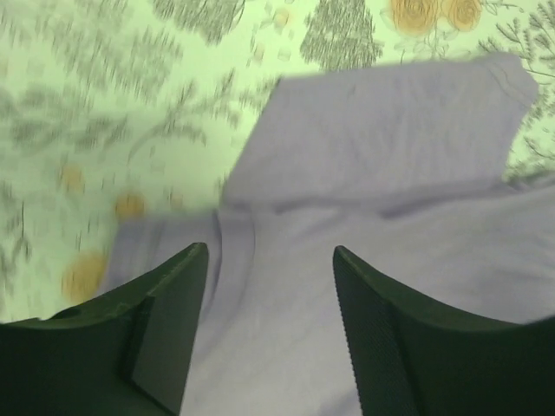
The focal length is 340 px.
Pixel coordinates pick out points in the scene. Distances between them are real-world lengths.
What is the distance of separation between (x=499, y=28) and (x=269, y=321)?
278mm

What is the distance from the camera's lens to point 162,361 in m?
0.096

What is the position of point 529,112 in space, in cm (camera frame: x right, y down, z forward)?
(20.9, -8.0, 27.1)

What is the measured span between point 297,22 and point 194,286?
0.177 metres

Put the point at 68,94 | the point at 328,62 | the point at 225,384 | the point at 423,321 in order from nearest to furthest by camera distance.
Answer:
the point at 423,321, the point at 68,94, the point at 328,62, the point at 225,384

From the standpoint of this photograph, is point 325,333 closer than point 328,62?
No

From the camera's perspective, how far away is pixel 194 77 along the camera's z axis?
208mm

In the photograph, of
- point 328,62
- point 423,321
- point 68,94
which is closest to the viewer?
point 423,321

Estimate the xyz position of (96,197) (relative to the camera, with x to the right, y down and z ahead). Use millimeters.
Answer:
(-107, -9, 209)

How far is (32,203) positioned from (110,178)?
47 mm

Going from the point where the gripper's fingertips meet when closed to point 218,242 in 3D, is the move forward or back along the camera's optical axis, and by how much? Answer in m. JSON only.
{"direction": "forward", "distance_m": 0.083}

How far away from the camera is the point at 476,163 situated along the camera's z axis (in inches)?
10.61

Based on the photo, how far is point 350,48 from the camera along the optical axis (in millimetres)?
227

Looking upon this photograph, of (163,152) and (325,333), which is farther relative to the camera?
(325,333)

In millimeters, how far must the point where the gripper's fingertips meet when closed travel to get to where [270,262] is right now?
97

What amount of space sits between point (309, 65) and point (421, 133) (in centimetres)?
9.9

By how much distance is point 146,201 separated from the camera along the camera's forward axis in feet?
0.709

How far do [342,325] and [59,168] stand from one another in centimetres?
22.7

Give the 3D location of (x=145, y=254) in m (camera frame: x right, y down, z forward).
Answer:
(-0.082, 0.028, 0.222)

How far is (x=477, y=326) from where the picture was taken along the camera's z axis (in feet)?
0.202

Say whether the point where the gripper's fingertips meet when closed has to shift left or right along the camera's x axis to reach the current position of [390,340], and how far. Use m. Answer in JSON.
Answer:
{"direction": "right", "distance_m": 0.029}

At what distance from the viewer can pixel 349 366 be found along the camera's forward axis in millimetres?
280

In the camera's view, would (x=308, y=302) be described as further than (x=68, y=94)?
Yes

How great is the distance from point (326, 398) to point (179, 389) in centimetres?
20.9

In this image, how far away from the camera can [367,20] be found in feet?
0.740

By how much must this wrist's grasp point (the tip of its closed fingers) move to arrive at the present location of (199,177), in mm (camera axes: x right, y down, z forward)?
(-45, -40, 71)

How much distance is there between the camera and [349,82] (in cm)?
23.1
